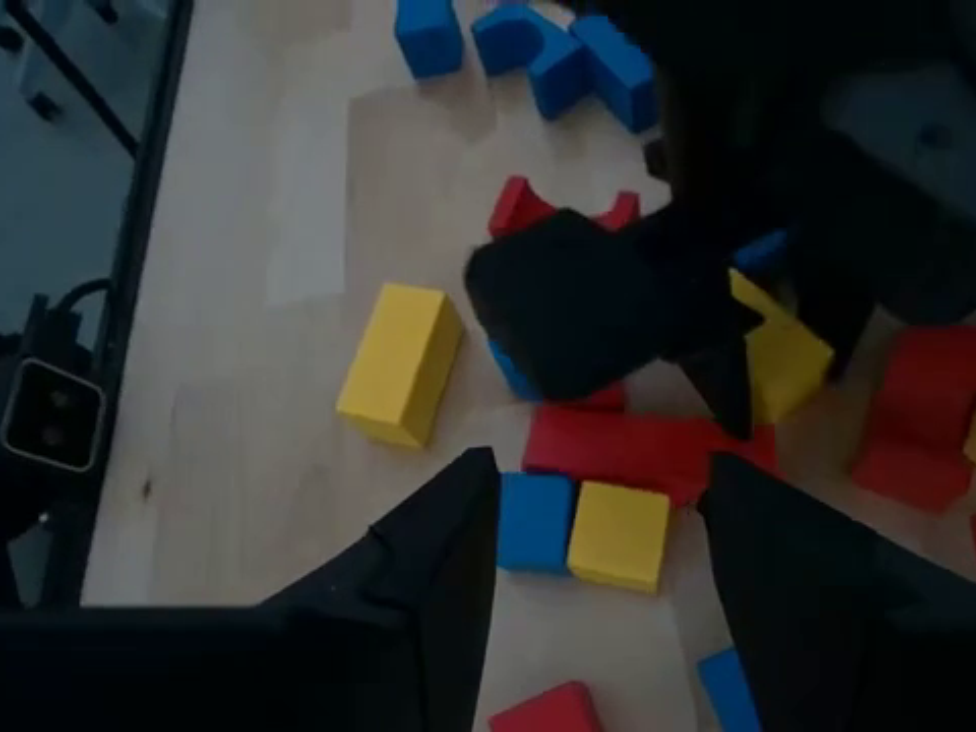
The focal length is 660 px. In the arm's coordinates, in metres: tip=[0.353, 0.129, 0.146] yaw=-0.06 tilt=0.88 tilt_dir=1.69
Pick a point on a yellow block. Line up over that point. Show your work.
Yellow block: pixel (617, 535)
Where the gripper would land: (648, 612)
Error right in the picture ≈ -0.006 m
Error up in the picture ≈ 0.020 m
Picture right, in the arm's axes = (cos(yaw), sin(yaw)) = (cos(-0.06), sin(-0.06)) = (0.998, -0.060)
Picture up, in the arm's axes = (-sin(yaw), cos(yaw)) = (0.060, 0.998)
Move = error right · picture right + error up · picture up = -0.006 · (0.998, -0.060) + 0.020 · (0.060, 0.998) = (-0.005, 0.020) m
Goal = tip + move = (0.353, 0.129) + (-0.005, 0.020) = (0.348, 0.149) m
Length of the move = √((-0.005)² + 0.020²) = 0.021 m
Lined up already (within 0.02 m)? 0.021 ≥ 0.02, so no
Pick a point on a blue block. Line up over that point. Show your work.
Blue block: pixel (533, 517)
Where the gripper would land: (648, 612)
Error right in the picture ≈ -0.035 m
Error up in the picture ≈ 0.027 m
Picture right, in the arm's axes = (cos(yaw), sin(yaw)) = (cos(-0.06), sin(-0.06)) = (0.998, -0.060)
Picture up, in the arm's axes = (-sin(yaw), cos(yaw)) = (0.060, 0.998)
Move = error right · picture right + error up · picture up = -0.035 · (0.998, -0.060) + 0.027 · (0.060, 0.998) = (-0.033, 0.029) m
Goal = tip + move = (0.353, 0.129) + (-0.033, 0.029) = (0.320, 0.158) m
Length of the move = √((-0.033)² + 0.029²) = 0.044 m
Lined up already (within 0.02 m)? 0.044 ≥ 0.02, so no
